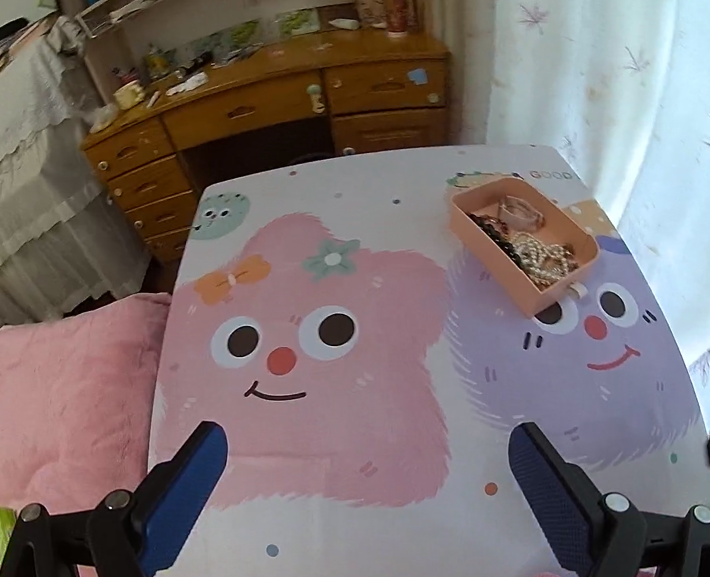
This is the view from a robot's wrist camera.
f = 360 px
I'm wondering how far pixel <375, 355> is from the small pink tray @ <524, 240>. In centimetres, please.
23.7 centimetres
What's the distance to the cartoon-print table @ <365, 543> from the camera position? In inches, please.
10.1 inches
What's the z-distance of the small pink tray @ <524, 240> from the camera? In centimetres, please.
41.0 centimetres
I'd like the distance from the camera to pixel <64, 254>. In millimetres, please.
1070 millimetres
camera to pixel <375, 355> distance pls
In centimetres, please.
36.7 centimetres
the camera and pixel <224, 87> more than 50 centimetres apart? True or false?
true
